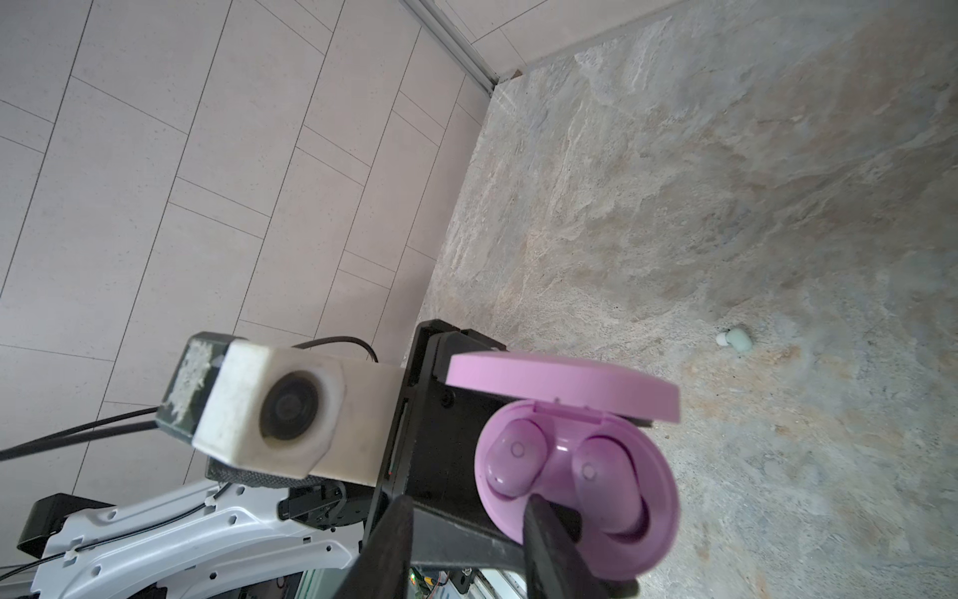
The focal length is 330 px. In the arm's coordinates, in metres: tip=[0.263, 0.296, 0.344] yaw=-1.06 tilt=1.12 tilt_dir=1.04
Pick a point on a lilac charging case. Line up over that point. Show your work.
Lilac charging case: at (575, 493)
Where the gripper would land: (497, 512)
Error right in the image ≈ 0.025 m
Error up in the image ≈ 0.006 m
Image right, in the arm's axes = (cos(yaw), sin(yaw)) = (cos(-1.06), sin(-1.06)) = (0.489, -0.872)
Image up, in the arm's axes = (-sin(yaw), cos(yaw)) = (0.872, 0.489)
Move = error right · image right + error up · image up = 0.025 · (0.489, -0.872) + 0.006 · (0.872, 0.489) = (0.017, -0.019) m
Goal = tip + move = (0.263, 0.296) + (0.017, -0.019) = (0.280, 0.277) m
Length of the move = √(0.017² + (-0.019)²) = 0.025 m
Lined up before the move (within 0.02 m)? 0.025 ≥ 0.02, so no
